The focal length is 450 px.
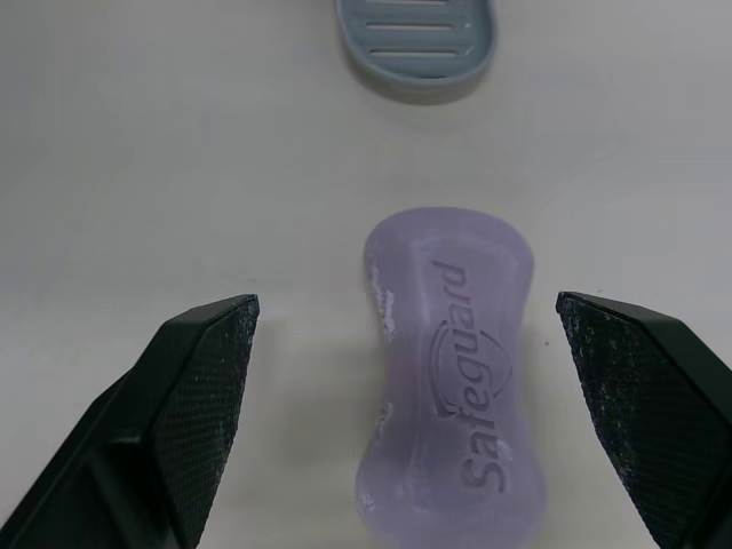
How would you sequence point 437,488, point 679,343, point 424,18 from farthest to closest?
1. point 424,18
2. point 437,488
3. point 679,343

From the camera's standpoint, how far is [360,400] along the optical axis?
115mm

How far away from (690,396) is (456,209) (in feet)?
0.267

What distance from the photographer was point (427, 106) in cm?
15.7

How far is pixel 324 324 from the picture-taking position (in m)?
0.121

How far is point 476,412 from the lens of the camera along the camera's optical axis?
0.351 ft

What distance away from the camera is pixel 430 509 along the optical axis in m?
0.100

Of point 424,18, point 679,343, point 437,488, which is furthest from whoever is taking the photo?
point 424,18

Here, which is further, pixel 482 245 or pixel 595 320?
pixel 482 245

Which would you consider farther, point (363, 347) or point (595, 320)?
point (363, 347)

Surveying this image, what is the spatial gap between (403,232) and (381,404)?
0.151ft

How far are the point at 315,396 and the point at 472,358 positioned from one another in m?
0.041

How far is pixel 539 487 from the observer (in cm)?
10.8

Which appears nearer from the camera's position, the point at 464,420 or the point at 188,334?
the point at 188,334

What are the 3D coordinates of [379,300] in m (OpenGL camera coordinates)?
(0.003, -0.007, -0.123)

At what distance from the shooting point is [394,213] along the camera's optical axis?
133 millimetres

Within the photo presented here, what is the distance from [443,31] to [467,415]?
0.135 meters

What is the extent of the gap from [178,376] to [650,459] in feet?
0.243

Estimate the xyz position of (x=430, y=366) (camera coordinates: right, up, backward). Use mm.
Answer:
(15, -22, -111)

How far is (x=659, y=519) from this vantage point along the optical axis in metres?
0.069

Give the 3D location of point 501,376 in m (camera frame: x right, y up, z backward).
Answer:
(0.034, -0.026, -0.113)

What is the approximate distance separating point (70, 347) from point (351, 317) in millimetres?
73

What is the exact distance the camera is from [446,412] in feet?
0.350
